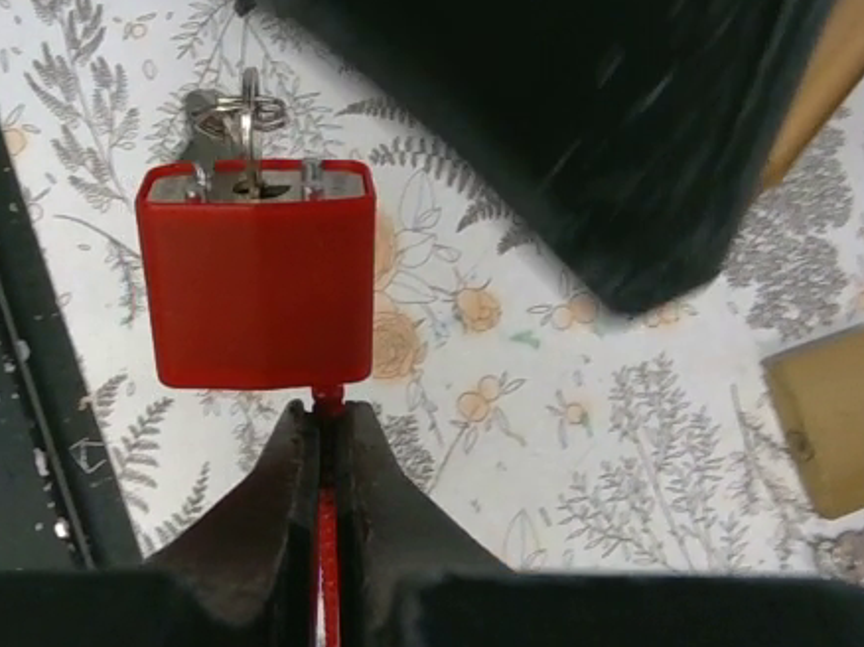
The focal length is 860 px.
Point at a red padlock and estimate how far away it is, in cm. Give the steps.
Pixel: (255, 296)
Edge pixels: (144, 274), (373, 274)
Size in pixels = 373 - 144 = 229 px
Real size ~ 3.2 cm
Distance = focal length * real size / size in pixels = 860 * 3.2 / 229 = 12.0 cm
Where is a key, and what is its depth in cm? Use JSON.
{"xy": [245, 143], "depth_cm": 12.4}
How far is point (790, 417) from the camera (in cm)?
34.3
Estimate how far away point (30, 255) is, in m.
0.33
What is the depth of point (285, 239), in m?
0.12
